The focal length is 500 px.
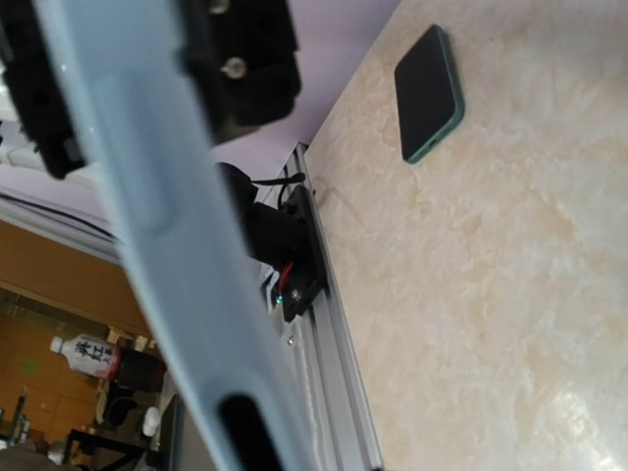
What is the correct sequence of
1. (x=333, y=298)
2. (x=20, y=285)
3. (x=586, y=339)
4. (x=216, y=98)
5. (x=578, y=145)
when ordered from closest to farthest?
(x=216, y=98) → (x=586, y=339) → (x=578, y=145) → (x=333, y=298) → (x=20, y=285)

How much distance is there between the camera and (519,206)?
11.48 inches

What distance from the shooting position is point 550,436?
0.699 feet

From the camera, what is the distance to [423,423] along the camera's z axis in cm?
29.4

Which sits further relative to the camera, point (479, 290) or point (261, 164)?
point (261, 164)

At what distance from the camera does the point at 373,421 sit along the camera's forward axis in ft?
1.112

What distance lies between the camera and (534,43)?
331 millimetres

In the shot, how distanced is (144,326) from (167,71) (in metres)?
1.737

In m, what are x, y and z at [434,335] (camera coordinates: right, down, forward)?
(0.081, 0.065, 0.318)

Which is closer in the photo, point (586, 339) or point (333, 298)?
point (586, 339)

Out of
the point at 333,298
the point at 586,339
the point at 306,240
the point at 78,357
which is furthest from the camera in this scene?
the point at 78,357

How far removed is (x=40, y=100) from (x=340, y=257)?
355 mm

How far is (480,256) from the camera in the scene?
307 millimetres

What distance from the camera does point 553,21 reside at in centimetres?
31.8

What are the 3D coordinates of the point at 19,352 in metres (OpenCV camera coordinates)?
(-3.613, 1.457, 5.627)

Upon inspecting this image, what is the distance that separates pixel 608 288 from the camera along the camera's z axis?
0.707 ft

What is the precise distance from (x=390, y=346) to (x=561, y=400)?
0.154 m

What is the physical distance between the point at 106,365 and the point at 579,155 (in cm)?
89.7

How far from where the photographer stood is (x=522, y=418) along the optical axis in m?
0.232

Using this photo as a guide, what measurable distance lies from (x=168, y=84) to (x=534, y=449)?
239mm

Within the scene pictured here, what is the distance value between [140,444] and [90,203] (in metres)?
3.214

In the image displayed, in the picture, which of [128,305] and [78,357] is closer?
[78,357]

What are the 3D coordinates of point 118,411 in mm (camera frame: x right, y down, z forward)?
(-1276, 1175, 3120)
